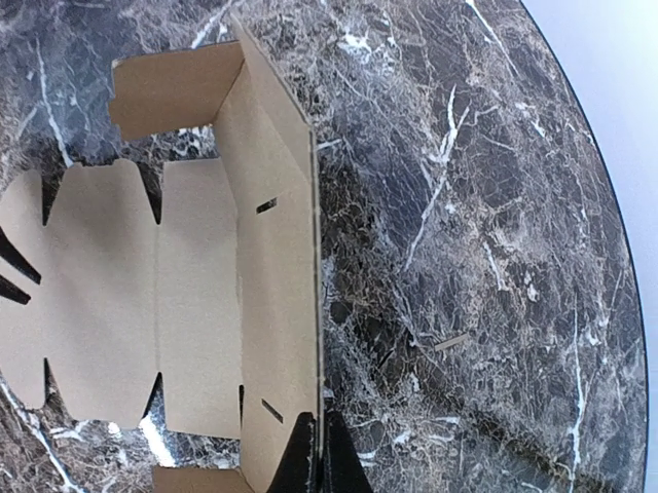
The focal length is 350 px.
In this photo, of the point at [618, 239] and the point at [188, 71], the one closer to the camera is the point at [188, 71].
Between the point at [559, 85] and the point at [452, 459], the lens is nearest to the point at [452, 459].
The z-distance from the camera to the point at [96, 41] is 0.233 meters.
The distance from the camera to the point at [425, 156] is 0.263 meters.
The point at [391, 472] sits 0.237 meters from the camera.
